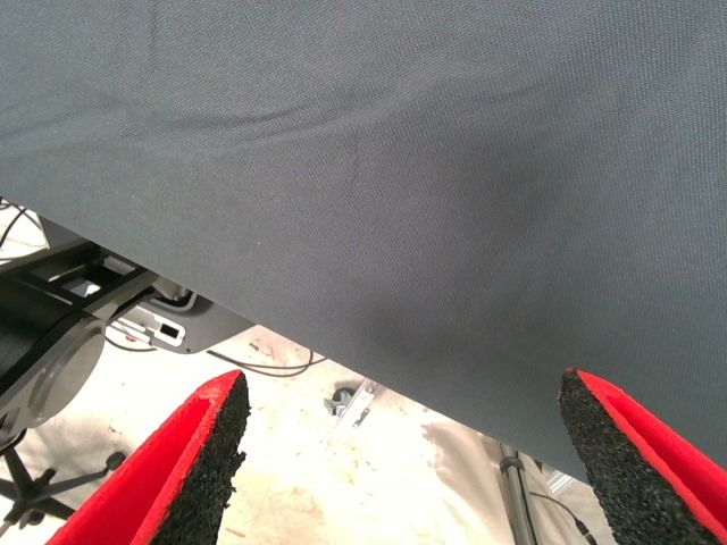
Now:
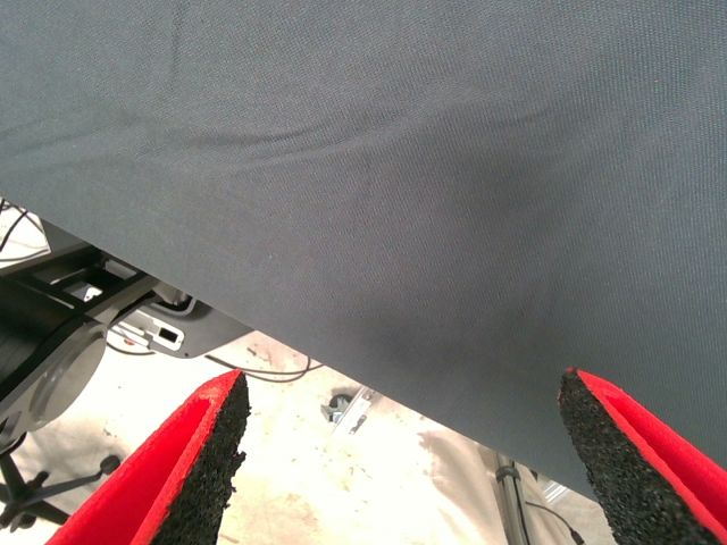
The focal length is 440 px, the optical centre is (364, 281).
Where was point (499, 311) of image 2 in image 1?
[494, 295]
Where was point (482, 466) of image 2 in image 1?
[485, 456]
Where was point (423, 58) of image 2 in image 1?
[409, 31]
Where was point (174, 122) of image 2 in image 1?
[155, 104]
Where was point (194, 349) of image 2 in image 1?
[196, 344]
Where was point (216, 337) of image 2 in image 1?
[217, 333]
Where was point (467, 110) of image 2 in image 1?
[457, 85]
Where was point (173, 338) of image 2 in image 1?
[174, 334]
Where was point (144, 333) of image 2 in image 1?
[145, 329]
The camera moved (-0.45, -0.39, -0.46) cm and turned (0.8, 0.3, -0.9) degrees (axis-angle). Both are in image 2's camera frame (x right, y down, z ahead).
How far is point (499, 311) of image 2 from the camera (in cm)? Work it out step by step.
In image 1: (494, 295)
Lens distortion: small
Corrected for the turn = (494, 295) rotated by (-0.8, -0.3, 0.9) degrees = (491, 303)
Shift in x = 491 − 499 = -8 px, too small to triangulate
Depth ≈ 18.8 cm
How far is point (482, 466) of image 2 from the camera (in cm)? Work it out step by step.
In image 1: (485, 456)
Lens distortion: small
Corrected for the turn = (485, 456) rotated by (-0.8, -0.3, 0.9) degrees = (480, 465)
Shift in x = 480 − 482 = -2 px, too small to triangulate
Depth ≈ 123.7 cm
